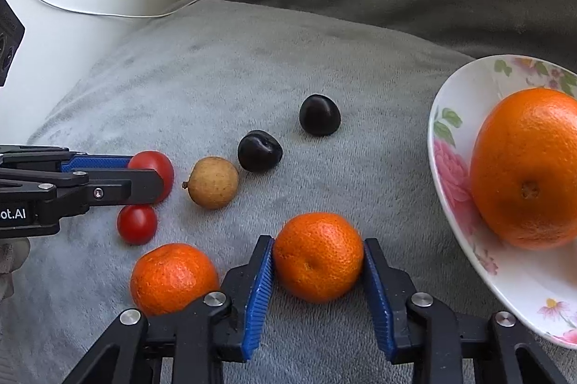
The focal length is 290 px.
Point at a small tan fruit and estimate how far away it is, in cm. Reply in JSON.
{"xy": [213, 180], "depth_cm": 13.1}
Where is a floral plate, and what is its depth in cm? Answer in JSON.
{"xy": [543, 304], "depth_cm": 7.5}
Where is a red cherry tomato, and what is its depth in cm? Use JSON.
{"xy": [138, 220], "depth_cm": 13.1}
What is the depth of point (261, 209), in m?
0.139
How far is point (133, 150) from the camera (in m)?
0.177
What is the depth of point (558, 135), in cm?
6.3
